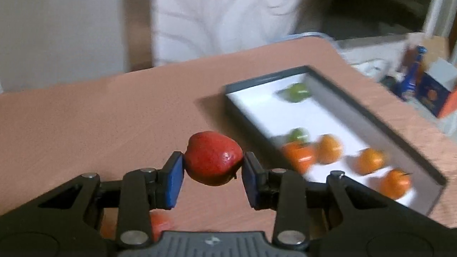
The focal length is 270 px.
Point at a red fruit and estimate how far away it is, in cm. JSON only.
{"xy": [213, 156], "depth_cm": 13.6}
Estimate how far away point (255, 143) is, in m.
0.317
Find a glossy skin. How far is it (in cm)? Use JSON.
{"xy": [396, 183], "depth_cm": 24.4}
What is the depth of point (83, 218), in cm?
6.6
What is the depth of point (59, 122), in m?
0.331
